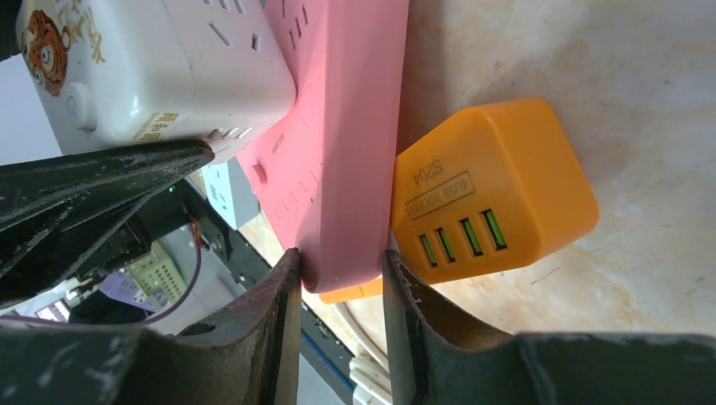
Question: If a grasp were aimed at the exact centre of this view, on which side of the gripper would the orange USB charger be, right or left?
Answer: right

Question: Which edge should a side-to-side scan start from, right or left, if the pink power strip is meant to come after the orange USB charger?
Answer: right

